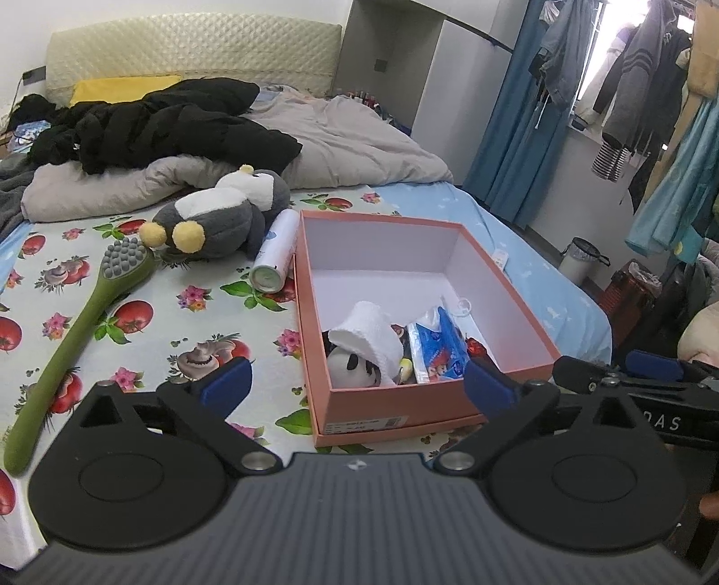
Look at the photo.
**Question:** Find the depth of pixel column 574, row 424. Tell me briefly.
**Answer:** Pixel column 574, row 424 sits 6.4 centimeters from the camera.

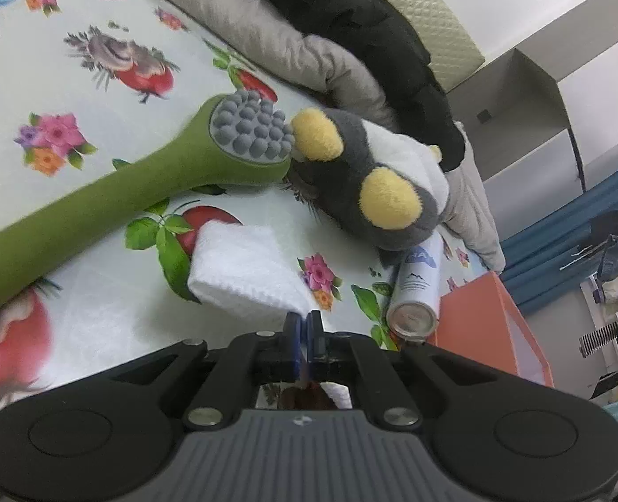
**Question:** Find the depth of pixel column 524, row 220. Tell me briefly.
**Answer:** Pixel column 524, row 220 sits 208.8 centimeters from the camera.

